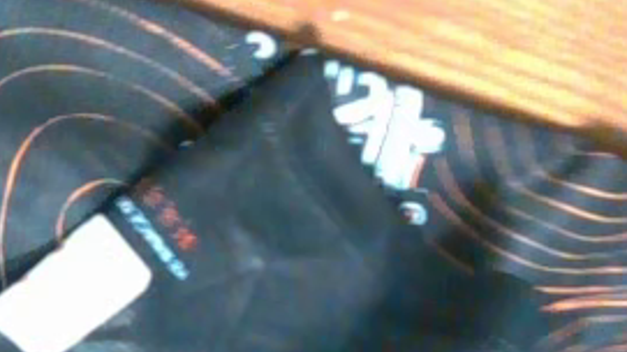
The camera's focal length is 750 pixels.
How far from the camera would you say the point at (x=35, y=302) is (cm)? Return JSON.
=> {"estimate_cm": 15.1}
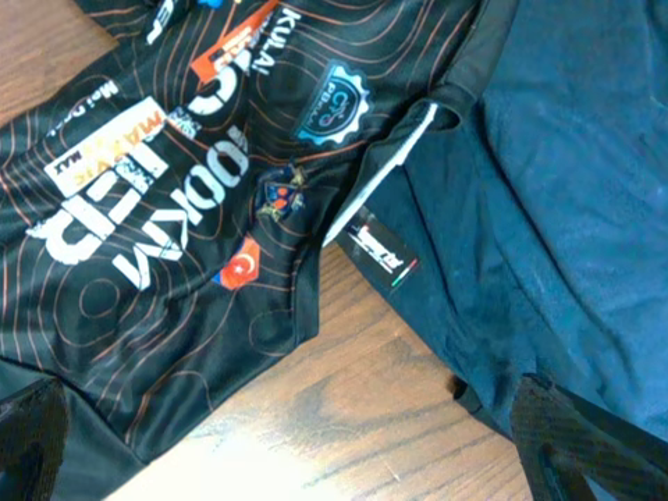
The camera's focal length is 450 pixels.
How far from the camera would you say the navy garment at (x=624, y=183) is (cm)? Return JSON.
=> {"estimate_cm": 27.6}
